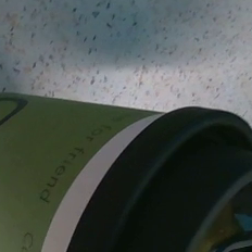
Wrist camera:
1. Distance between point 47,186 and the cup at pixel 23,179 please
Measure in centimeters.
1.1 centimeters
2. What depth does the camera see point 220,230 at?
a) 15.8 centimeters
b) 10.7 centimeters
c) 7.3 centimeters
b) 10.7 centimeters
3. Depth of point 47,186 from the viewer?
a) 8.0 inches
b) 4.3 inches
b) 4.3 inches
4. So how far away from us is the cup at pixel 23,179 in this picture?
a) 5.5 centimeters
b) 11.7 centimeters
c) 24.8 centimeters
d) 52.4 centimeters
b) 11.7 centimeters
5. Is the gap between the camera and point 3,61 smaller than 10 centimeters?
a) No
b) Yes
a) No
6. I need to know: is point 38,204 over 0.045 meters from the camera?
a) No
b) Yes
b) Yes
